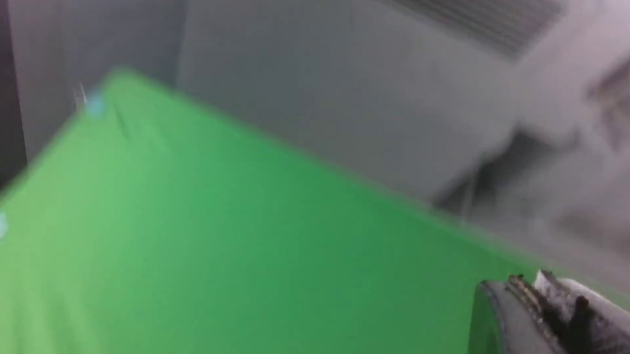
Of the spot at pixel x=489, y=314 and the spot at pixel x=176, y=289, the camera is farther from the spot at pixel x=176, y=289.
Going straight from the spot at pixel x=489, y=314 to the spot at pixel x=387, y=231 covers 653 millimeters.
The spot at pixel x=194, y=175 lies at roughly 708 millimeters from the camera.
